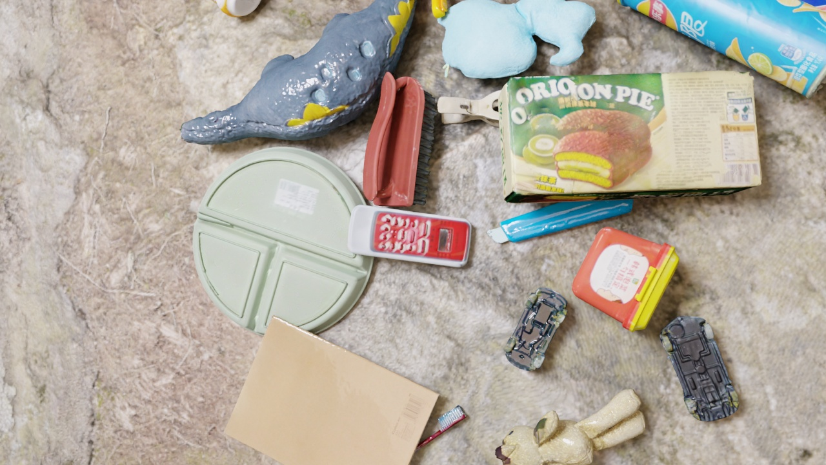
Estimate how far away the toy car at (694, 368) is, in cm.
59.1
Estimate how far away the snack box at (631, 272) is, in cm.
59.3
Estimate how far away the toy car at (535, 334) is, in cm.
62.9
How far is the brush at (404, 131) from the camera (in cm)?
65.4
